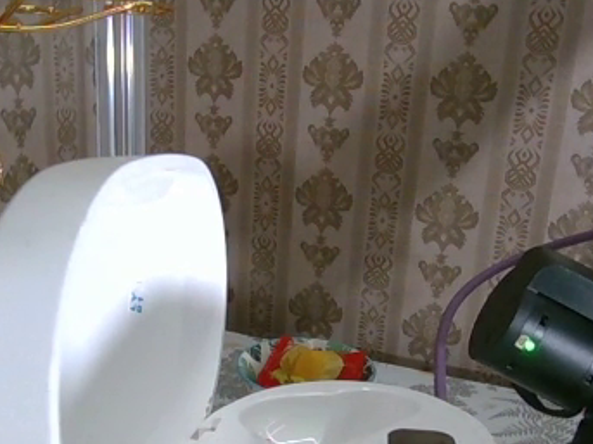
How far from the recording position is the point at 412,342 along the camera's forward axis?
2.529ft

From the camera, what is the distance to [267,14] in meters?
0.762

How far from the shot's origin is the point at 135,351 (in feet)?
0.277

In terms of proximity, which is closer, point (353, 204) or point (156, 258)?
point (156, 258)

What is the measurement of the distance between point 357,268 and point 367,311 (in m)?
0.053

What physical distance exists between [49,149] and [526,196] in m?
0.513

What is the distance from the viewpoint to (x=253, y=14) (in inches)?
30.20

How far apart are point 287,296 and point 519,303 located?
0.507 meters

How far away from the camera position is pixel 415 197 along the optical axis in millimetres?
739

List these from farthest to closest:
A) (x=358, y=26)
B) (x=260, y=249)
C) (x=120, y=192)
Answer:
1. (x=260, y=249)
2. (x=358, y=26)
3. (x=120, y=192)

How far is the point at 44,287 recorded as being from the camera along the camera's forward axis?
2.10 inches

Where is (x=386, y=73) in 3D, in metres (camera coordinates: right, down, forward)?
(0.096, -0.156, 0.727)

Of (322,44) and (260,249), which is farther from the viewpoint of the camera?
(260,249)

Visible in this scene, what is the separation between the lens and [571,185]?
0.679 metres

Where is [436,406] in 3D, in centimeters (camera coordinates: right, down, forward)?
(1.9, 2.5, 8.9)

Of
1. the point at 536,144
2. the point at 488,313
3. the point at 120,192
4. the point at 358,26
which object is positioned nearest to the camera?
the point at 120,192

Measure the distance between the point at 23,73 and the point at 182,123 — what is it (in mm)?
187

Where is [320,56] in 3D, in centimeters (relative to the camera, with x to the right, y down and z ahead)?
(2.7, -17.9, 74.9)

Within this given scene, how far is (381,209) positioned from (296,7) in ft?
0.776

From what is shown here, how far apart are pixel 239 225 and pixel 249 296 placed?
0.089 meters

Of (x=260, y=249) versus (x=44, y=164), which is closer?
(x=44, y=164)

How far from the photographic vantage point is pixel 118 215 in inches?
3.11

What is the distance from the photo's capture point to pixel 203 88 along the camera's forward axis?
806 millimetres
